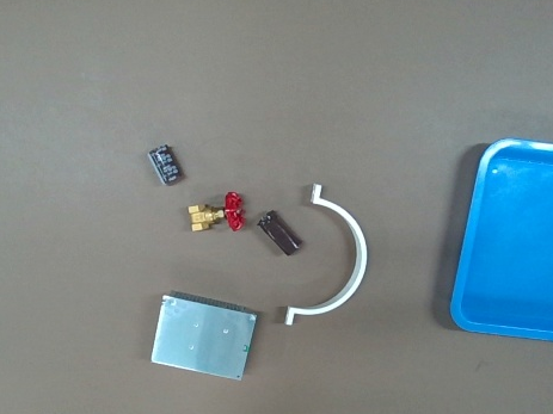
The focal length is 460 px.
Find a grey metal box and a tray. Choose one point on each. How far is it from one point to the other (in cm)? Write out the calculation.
Grey metal box: at (204, 335), depth ≈ 63.9 cm
Tray: at (538, 242), depth ≈ 65.1 cm
Difference across the image ≈ 48.9 cm
Depth difference = 65.1 - 63.9 = 1.2 cm
Distance = √(difference across the image² + depth difference²) = √(48.9² + 1.2²) = 48.9 cm
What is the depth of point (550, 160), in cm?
62.3
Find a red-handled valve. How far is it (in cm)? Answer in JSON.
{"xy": [221, 212], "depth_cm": 62.6}
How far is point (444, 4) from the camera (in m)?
0.60
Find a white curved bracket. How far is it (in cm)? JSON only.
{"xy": [361, 254], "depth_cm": 63.4}
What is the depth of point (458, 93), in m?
0.62
